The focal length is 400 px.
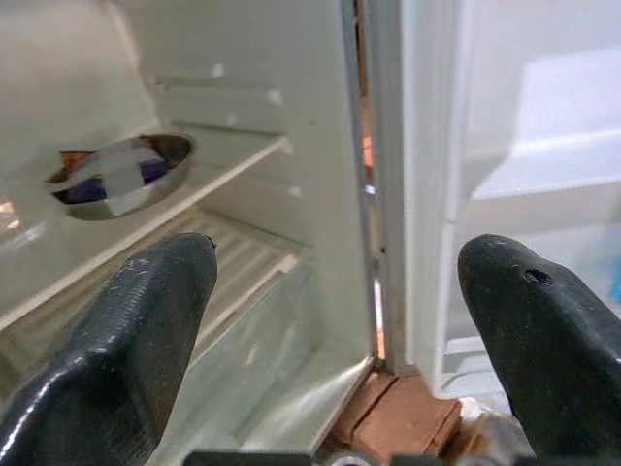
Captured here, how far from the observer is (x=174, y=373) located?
7.8 centimetres

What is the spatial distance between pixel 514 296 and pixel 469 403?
898mm

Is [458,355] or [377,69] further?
[458,355]

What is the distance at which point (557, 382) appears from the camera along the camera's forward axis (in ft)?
0.219

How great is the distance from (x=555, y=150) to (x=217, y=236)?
18.07 inches

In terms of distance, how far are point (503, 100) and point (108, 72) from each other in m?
0.514

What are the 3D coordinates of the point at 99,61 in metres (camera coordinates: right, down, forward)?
(-0.296, -0.235, 0.544)

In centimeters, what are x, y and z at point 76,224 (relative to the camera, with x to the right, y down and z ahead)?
(-21.6, -0.6, 35.8)

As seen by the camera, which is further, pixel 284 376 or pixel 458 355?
pixel 284 376

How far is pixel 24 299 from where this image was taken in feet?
0.999

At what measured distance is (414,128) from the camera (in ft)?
1.279

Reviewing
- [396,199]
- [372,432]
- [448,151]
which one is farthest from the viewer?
[372,432]

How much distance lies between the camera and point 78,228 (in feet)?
1.172

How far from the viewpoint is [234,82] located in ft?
1.604

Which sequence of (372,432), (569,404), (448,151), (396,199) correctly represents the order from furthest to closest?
(372,432)
(396,199)
(448,151)
(569,404)

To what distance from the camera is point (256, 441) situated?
60.6 centimetres

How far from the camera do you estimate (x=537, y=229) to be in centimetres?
48.6

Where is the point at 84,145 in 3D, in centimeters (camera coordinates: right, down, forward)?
(-32.4, -12.3, 55.8)

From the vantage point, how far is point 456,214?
373 mm

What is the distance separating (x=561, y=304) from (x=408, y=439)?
0.657 meters

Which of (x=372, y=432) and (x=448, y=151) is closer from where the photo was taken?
(x=448, y=151)

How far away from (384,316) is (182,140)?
383 millimetres

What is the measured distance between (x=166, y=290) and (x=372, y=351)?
667 mm
